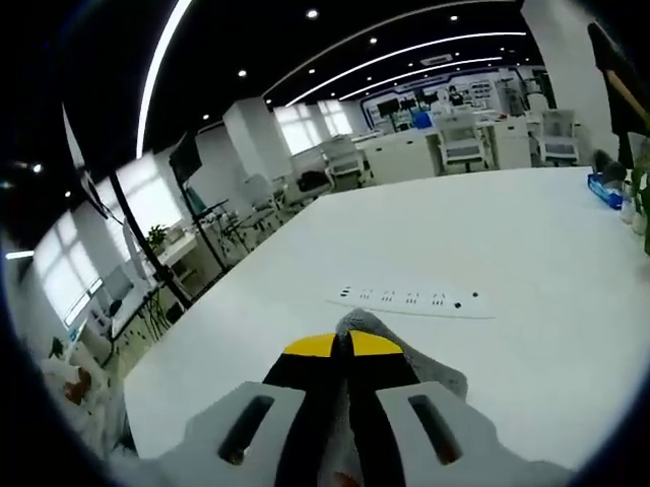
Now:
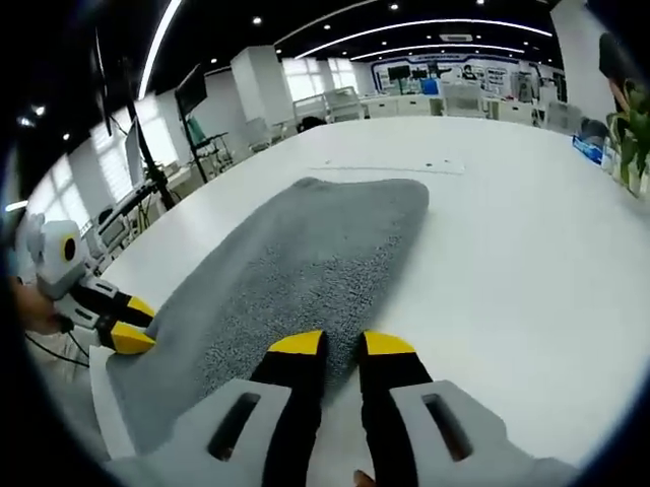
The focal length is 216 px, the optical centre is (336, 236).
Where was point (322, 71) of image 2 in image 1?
[313, 115]
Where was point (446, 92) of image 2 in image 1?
[440, 125]
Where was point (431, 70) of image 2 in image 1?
[418, 98]
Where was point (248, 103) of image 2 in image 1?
[245, 159]
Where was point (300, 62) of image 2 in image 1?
[291, 109]
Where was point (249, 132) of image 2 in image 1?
[250, 190]
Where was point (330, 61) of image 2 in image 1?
[320, 104]
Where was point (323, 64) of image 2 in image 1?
[313, 108]
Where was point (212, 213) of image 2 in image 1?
[236, 355]
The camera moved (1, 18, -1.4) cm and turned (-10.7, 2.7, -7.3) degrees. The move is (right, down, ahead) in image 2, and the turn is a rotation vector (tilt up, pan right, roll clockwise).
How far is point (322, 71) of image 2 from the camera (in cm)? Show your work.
Match in image 1: (313, 115)
Lens distortion: too large to triangulate
Estimated depth ≈ 503.9 cm
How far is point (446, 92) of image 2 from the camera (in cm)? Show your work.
Match in image 1: (440, 125)
Lens distortion: too large to triangulate
Estimated depth ≈ 180.3 cm
